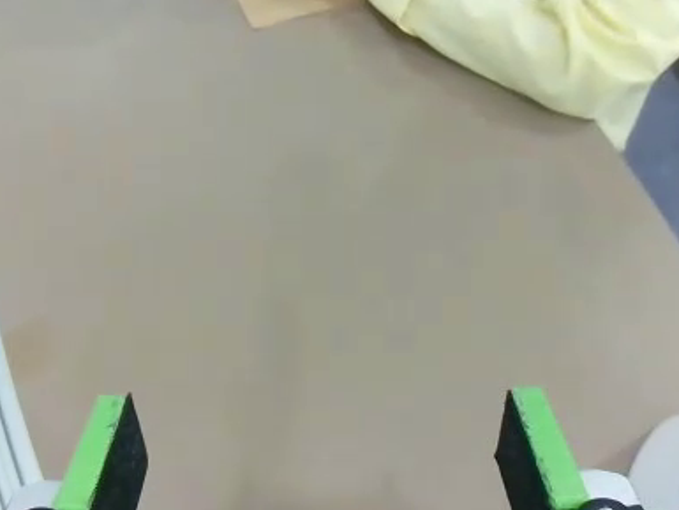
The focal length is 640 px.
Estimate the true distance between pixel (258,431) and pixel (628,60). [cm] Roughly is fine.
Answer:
roughly 46 cm
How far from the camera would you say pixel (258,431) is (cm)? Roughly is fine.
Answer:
roughly 47 cm
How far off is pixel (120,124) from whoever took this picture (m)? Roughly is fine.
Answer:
roughly 0.57 m
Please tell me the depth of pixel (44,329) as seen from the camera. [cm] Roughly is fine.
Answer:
roughly 49 cm
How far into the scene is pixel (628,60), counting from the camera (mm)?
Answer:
roughly 534 mm
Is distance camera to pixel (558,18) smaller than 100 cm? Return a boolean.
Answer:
true
